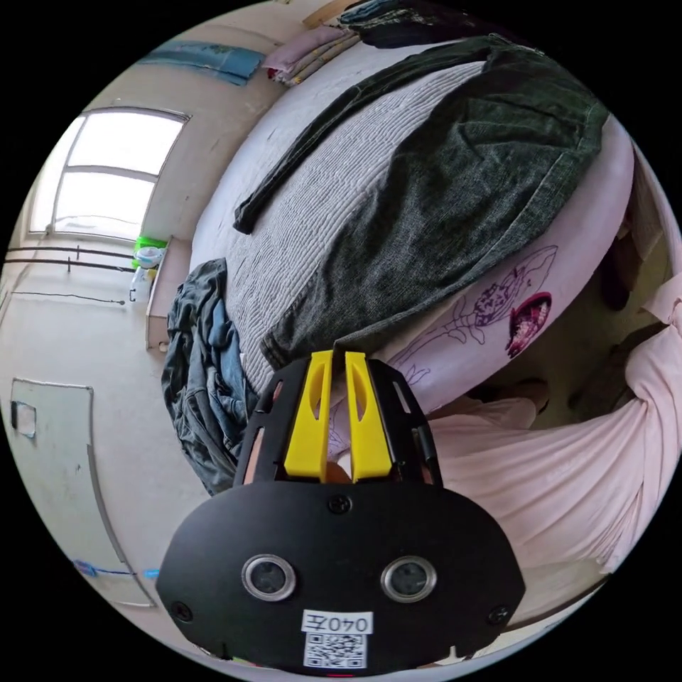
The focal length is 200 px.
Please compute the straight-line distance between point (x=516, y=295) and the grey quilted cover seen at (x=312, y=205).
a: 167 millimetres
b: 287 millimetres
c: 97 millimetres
b
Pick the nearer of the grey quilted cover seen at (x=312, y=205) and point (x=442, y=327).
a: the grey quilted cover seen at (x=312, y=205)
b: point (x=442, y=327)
b
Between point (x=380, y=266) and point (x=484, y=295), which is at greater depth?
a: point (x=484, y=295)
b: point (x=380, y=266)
b
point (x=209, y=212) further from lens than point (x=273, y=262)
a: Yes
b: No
a
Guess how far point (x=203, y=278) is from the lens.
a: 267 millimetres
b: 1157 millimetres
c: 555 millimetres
c
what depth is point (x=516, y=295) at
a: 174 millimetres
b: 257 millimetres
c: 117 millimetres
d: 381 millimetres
c
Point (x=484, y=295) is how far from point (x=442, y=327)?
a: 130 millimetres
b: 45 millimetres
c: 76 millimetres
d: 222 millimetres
b
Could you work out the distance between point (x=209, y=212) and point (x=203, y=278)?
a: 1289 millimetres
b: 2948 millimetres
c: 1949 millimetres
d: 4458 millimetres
a
